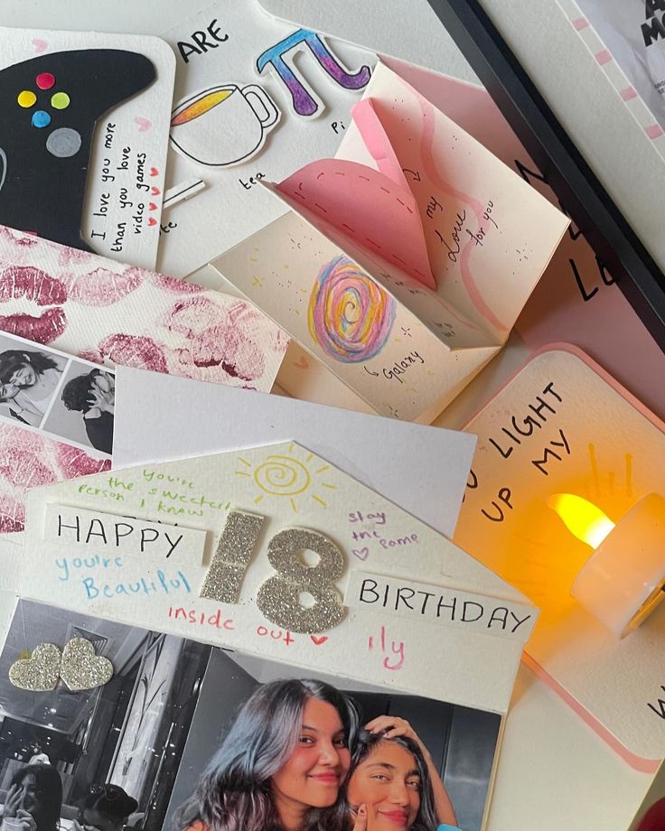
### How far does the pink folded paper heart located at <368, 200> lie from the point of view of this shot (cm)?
62.5 cm

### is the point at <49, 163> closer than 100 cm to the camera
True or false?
true

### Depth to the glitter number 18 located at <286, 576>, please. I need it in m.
0.600 m

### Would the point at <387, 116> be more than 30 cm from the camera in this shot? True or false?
true

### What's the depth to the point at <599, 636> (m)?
0.620 m

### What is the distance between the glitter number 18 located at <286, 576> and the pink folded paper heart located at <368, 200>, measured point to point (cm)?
17.5 cm

